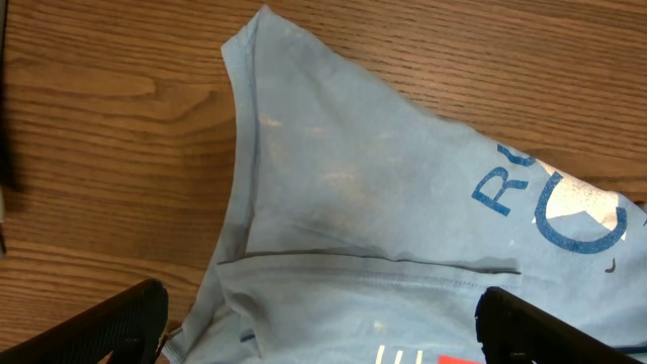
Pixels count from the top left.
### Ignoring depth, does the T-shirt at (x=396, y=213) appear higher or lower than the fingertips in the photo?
higher

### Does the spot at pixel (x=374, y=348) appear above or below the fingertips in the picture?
below

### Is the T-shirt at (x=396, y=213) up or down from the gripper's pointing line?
down

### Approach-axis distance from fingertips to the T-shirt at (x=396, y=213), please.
11 centimetres

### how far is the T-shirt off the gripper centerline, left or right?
right: 5 centimetres

